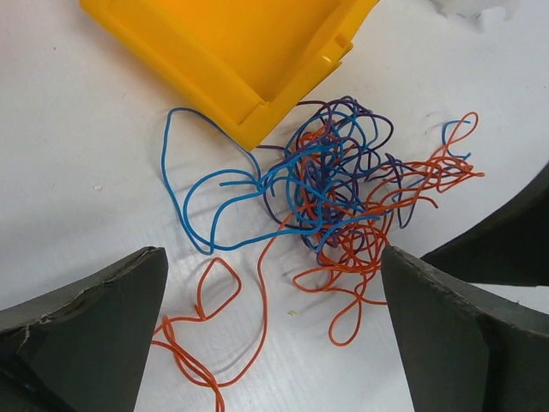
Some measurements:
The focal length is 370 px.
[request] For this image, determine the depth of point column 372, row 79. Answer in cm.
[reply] Looks like 30.3 cm.
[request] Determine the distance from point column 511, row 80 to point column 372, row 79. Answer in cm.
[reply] Just about 18.3 cm.
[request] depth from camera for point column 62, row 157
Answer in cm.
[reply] Roughly 20.1 cm.
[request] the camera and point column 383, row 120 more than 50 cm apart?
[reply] nope
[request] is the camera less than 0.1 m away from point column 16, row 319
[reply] yep
